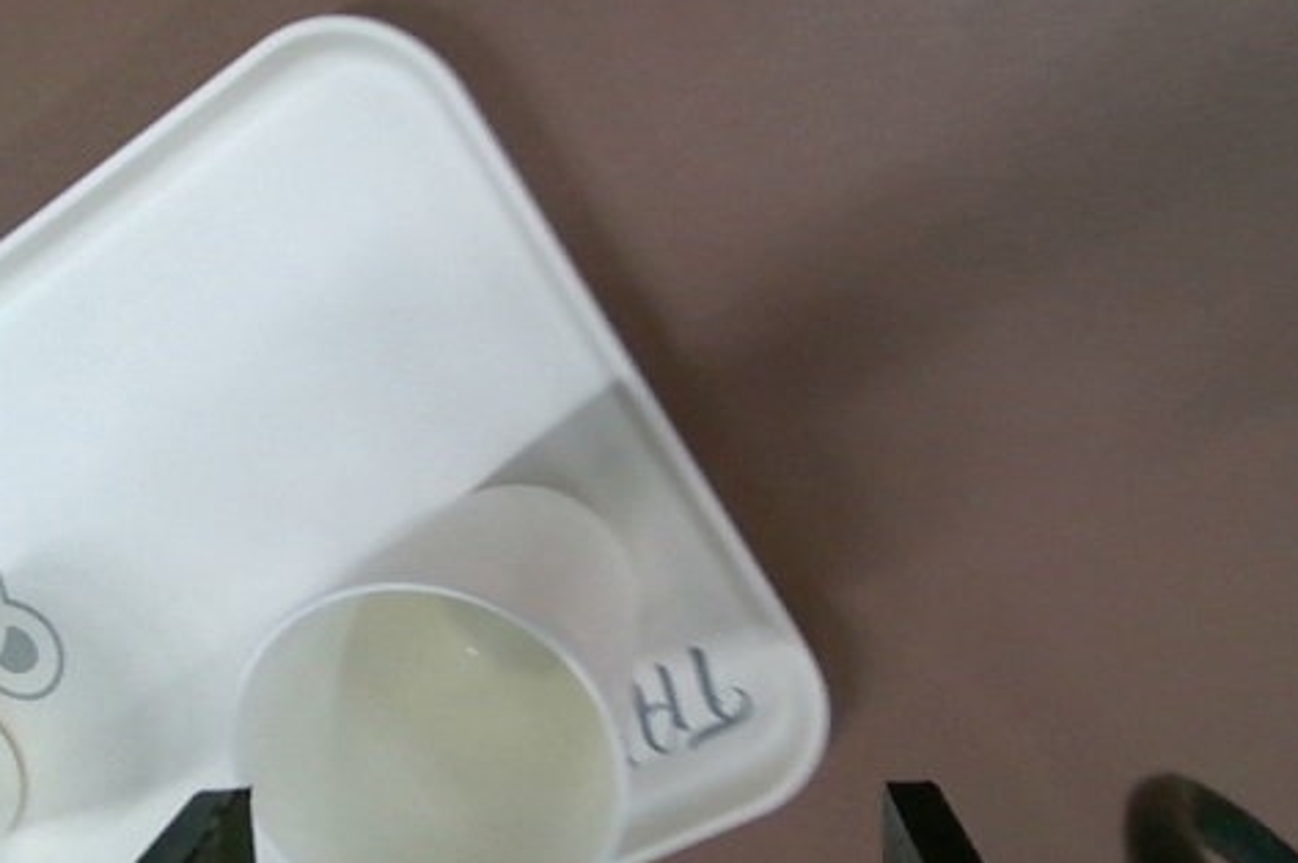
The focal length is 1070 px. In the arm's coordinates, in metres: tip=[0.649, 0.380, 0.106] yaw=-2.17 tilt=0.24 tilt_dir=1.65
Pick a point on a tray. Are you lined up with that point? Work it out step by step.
Tray: pixel (306, 320)
Spot straight below the gripper: (609, 696)
Error right in the picture ≈ -0.090 m
Error up in the picture ≈ 0.054 m
Picture right, in the arm's axes = (cos(yaw), sin(yaw)) = (cos(-2.17), sin(-2.17)) = (-0.564, -0.826)
Picture up, in the arm's axes = (-sin(yaw), cos(yaw)) = (0.826, -0.564)
Move = error right × picture right + error up × picture up = -0.090 × (-0.564, -0.826) + 0.054 × (0.826, -0.564) = (0.095, 0.044) m
Goal = tip + move = (0.649, 0.380) + (0.095, 0.044) = (0.744, 0.424) m
Length of the move = √(0.095² + 0.044²) = 0.105 m
Lined up (within 0.02 m)? 0.105 ≥ 0.02, so no
